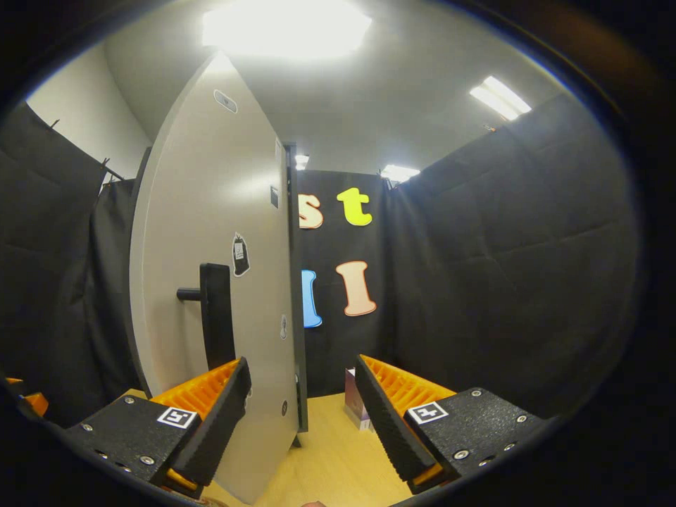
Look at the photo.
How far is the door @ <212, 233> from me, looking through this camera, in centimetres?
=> roughly 15.8 centimetres
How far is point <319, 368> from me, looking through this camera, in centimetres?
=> roughly 87.0 centimetres
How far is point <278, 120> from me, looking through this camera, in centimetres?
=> roughly 170.7 centimetres
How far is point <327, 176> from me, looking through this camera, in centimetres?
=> roughly 117.4 centimetres
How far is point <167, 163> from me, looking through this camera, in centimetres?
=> roughly 10.1 centimetres
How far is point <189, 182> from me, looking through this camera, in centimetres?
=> roughly 12.7 centimetres
